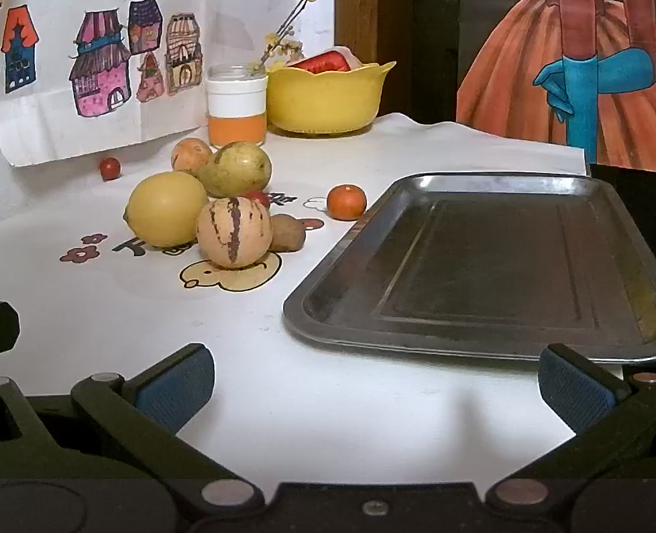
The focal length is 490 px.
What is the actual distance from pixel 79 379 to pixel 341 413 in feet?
0.414

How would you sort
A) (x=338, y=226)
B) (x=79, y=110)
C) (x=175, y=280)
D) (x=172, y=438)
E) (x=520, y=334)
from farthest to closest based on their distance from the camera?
(x=79, y=110) > (x=338, y=226) > (x=175, y=280) > (x=520, y=334) > (x=172, y=438)

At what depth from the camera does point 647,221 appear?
91.3cm

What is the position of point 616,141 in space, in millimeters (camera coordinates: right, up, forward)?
(581, 247, 872)

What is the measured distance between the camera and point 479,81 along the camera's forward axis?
3.066 feet

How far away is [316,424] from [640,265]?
0.686ft

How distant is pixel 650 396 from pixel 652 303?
0.191m

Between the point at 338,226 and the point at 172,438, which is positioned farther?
the point at 338,226

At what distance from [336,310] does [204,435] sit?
0.111m

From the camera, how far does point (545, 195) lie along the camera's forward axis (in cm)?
43.1

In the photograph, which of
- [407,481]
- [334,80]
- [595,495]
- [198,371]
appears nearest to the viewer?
[595,495]

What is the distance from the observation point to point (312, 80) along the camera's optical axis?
62.3cm

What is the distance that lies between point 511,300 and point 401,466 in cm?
13.5

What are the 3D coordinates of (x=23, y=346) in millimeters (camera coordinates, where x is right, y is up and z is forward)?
(-168, -46, 237)

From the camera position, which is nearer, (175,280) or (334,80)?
(175,280)

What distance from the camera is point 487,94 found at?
0.940 meters

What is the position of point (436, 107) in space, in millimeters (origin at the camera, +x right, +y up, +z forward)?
(223, 330, 994)

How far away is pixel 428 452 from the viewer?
0.179 metres

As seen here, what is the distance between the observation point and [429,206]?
0.430 metres

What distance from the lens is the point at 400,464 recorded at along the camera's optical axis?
0.174 m

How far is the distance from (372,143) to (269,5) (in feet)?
0.974

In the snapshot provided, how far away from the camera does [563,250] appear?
1.058ft

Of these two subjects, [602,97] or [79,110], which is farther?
[602,97]
